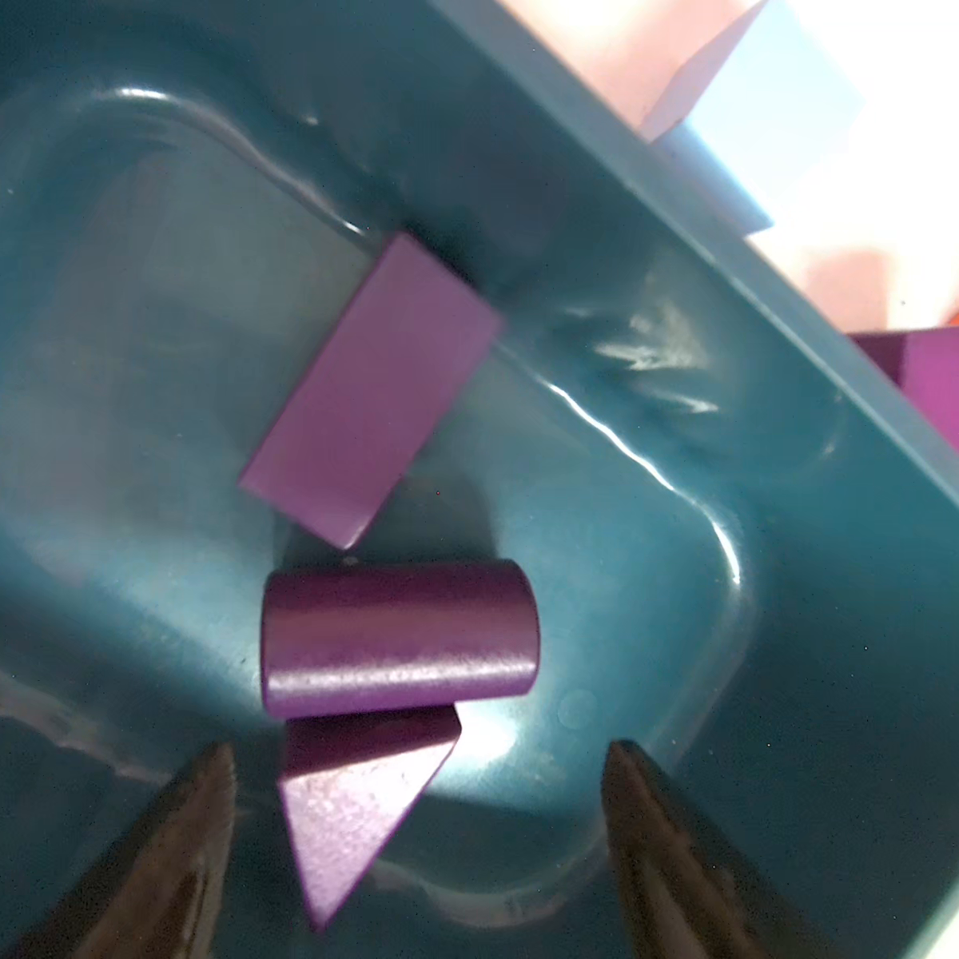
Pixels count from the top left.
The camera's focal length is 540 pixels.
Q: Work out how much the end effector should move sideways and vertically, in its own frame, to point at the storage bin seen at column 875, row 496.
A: 84 millimetres right / 40 millimetres up
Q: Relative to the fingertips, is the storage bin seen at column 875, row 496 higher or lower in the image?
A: higher
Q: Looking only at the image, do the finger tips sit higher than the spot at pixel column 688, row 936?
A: yes
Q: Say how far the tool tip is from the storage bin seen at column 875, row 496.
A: approx. 95 millimetres
